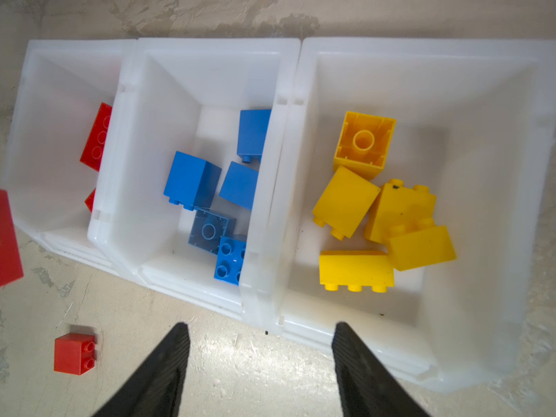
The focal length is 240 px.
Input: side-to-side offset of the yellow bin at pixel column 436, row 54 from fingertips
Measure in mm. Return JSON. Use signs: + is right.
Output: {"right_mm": 90}
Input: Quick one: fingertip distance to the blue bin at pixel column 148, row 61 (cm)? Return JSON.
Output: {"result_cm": 18.6}
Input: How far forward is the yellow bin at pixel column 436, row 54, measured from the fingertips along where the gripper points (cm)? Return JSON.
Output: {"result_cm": 7.4}
